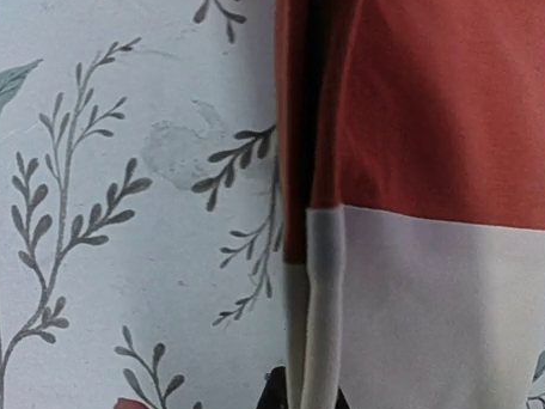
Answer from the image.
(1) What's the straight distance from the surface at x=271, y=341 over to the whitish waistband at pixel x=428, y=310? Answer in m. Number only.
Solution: 0.049
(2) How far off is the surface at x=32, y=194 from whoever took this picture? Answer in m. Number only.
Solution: 0.092
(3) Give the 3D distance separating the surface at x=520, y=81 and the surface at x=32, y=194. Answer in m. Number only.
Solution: 0.158
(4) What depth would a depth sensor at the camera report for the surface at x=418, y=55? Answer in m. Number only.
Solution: 0.109
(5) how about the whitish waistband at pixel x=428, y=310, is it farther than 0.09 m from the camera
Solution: yes
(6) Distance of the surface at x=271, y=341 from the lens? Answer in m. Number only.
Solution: 0.108
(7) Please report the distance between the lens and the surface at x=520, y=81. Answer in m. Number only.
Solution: 0.122
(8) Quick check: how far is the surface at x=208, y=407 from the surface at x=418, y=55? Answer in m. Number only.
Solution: 0.118
